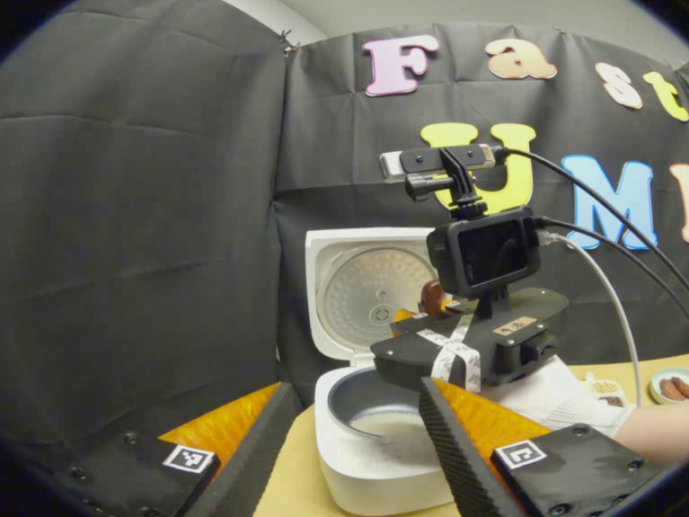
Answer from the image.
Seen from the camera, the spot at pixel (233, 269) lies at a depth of 83.1 centimeters.
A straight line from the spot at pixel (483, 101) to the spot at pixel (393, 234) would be 72.6 centimeters long.
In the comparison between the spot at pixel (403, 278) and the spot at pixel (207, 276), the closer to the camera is the spot at pixel (403, 278).
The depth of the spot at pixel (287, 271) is 100.2 centimeters.
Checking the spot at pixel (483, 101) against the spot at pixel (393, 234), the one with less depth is the spot at pixel (393, 234).
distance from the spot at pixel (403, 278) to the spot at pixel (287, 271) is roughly 61.1 centimeters
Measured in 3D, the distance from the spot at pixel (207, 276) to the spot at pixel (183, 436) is 75.2 centimeters.
